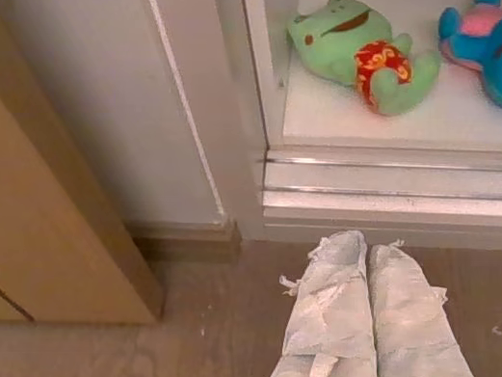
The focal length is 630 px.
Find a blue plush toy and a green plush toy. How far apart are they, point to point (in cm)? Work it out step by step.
Blue plush toy: pixel (499, 44), depth ≈ 73.1 cm
Green plush toy: pixel (350, 49), depth ≈ 75.4 cm
Gap across the image ≈ 17.3 cm
Depth gap = 75.4 - 73.1 = 2.3 cm
Total distance = sqrt(gap across the image^2 + depth gap^2) = sqrt(17.3^2 + 2.3^2) = 17.5 cm
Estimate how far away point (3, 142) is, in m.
0.444
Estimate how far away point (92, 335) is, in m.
0.777
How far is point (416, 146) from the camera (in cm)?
78.5
